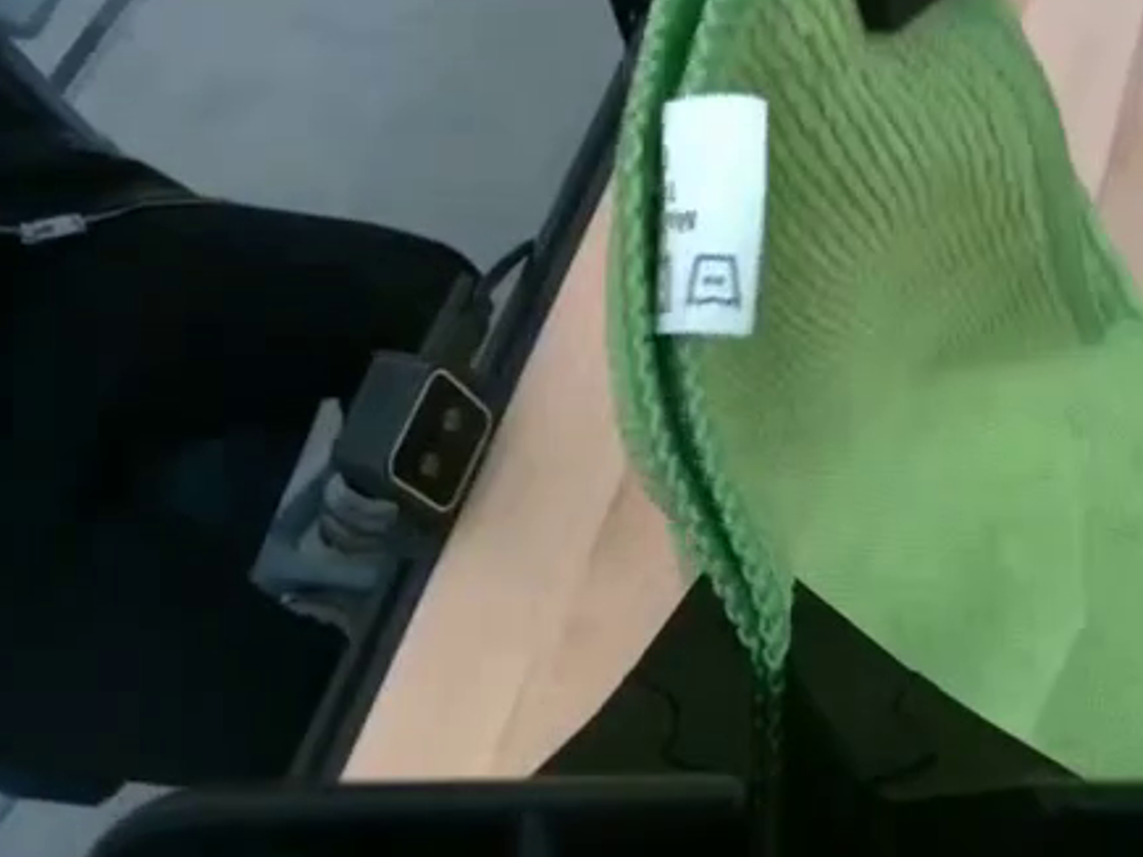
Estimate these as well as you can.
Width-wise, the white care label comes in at 1.0 centimeters.
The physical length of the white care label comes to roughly 2.5 centimeters.
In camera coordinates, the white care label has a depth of 8.8 centimeters.
